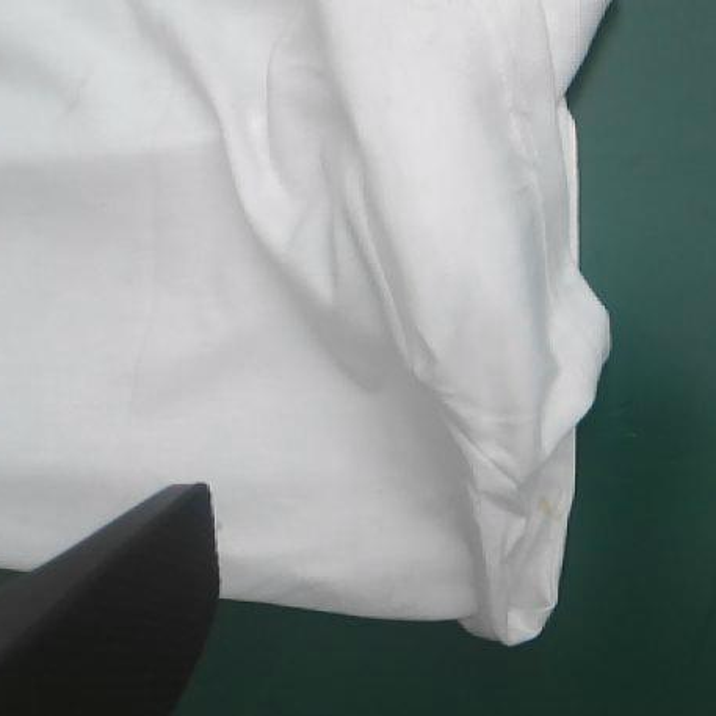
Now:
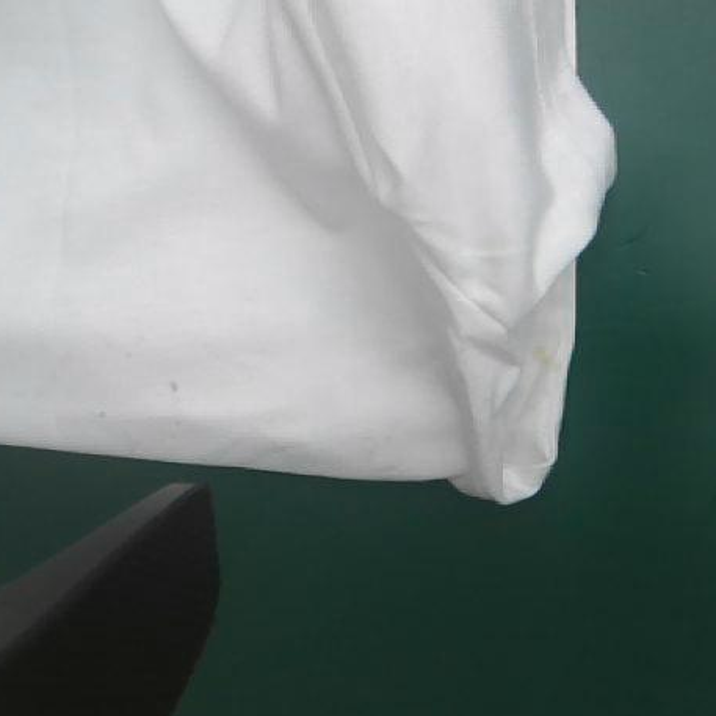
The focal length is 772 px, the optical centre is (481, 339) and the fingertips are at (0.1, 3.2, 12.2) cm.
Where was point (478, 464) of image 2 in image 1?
[487, 607]
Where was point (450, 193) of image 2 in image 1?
[474, 370]
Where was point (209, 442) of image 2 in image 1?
[245, 579]
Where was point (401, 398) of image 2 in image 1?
[419, 543]
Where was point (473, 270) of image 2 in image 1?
[491, 433]
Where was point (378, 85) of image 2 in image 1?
[421, 286]
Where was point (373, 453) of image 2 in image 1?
[392, 593]
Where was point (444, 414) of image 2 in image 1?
[457, 558]
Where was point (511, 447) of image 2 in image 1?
[517, 591]
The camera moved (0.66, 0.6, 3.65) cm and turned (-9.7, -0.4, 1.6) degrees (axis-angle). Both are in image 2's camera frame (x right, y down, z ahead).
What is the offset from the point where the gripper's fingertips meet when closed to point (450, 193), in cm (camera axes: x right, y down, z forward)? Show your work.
Same point in image 1: (474, 370)
Lens distortion: small
Corrected for the turn = (474, 370) rotated by (9.7, 0.4, -1.6) degrees = (478, 239)
Shift in y = 239 − 193 = 46 px
Pixels from centre = 239 − 339 = -100 px
Depth = (focal length × move down − pixels from centre × move ahead) / shift = (772 × 0.6 − (-100) × 3.65) / 46 = (463.2 − (-365)) / 46 = 828.2 / 46 = 18.0 cm
Right of the camera = (x − centre x) × depth / focal length = (450 − 481) × 18.0 / 772 = -0.7 cm
Down from the camera = (y − centre y) × depth / focal length = (193 − 339) × 18.0 / 772 = -3.4 cm
Offset = (right, down, depth) − fingertips = (-0.7, -3.4, 18.0) − (0.1, 3.2, 12.2) = (-0.8, -6.6, 5.8) cm
Between the fingers? no
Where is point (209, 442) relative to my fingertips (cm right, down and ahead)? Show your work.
Same point in image 1: (245, 579)
Lens distortion: small
Corrected for the turn = (245, 579) rotated by (9.7, 0.4, -1.6) degrees = (264, 447)
Shift in x = 264 − 209 = 55 px
Pixels from centre = 264 − 481 = -217 px
Depth = (focal length × move right − pixels from centre × move ahead) / shift = (772 × 0.66 − (-217) × 3.65) / 55 = (509.52 − (-792.05)) / 55 = 1301.57 / 55 = 23.7 cm
Right of the camera = (x − centre x) × depth / focal length = (209 − 481) × 23.7 / 772 = -8.4 cm
Down from the camera = (y − centre y) × depth / focal length = (442 − 339) × 23.7 / 772 = 3.2 cm
Offset = (right, down, depth) − fingertips = (-8.4, 3.2, 23.7) − (0.1, 3.2, 12.2) = (-8.5, 0.0, 11.5) cm
Between the fingers? no
